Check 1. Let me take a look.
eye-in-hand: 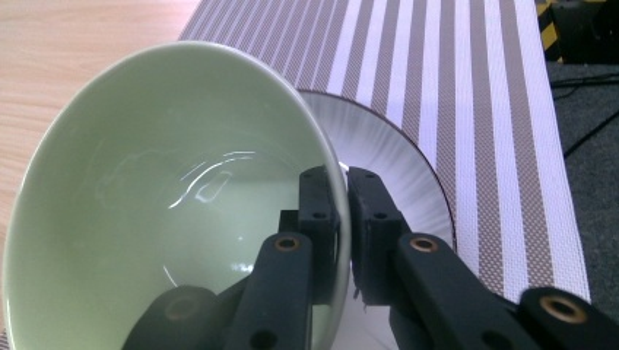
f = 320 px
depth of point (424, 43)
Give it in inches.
9.7 inches
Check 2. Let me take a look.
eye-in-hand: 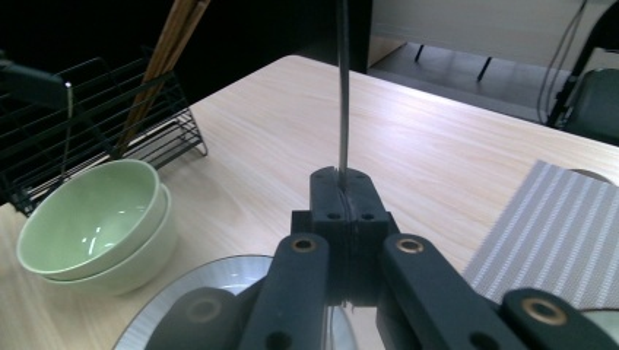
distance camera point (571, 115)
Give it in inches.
30.4 inches
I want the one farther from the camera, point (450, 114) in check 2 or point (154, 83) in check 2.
Point (450, 114) in check 2
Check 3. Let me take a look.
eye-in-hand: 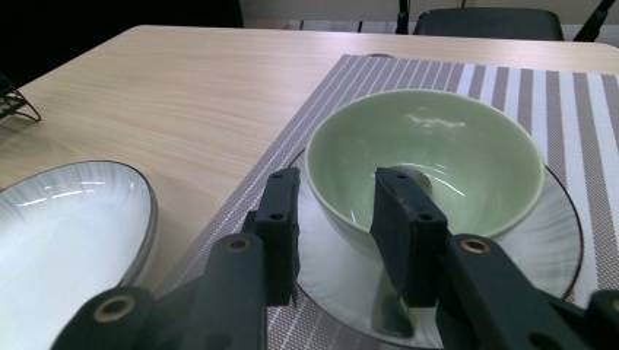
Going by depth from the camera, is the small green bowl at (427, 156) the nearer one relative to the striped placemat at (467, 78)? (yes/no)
Yes
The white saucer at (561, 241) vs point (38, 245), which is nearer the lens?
The white saucer at (561, 241)
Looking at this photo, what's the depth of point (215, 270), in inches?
2.4 inches
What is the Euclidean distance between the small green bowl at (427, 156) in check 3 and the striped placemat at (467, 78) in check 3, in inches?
7.0 inches
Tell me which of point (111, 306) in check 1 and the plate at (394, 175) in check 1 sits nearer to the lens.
Point (111, 306) in check 1
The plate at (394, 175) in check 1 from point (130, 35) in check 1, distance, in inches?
11.5 inches
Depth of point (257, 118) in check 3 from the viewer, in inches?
13.8 inches
